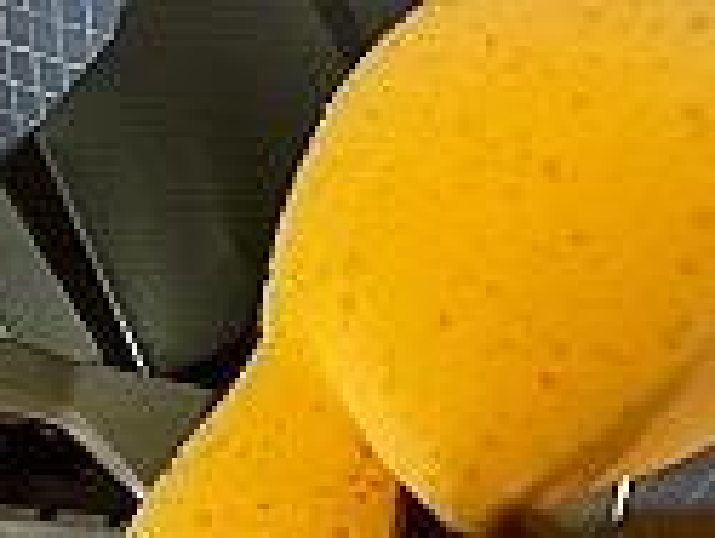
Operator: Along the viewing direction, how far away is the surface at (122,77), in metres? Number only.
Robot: 0.353
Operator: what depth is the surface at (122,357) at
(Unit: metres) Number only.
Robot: 0.423
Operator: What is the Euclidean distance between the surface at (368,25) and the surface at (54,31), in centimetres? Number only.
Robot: 61.6
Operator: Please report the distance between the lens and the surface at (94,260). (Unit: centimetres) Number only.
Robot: 42.6
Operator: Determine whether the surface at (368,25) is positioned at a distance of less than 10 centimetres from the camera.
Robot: Nope.
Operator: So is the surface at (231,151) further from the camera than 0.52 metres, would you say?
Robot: Nope.
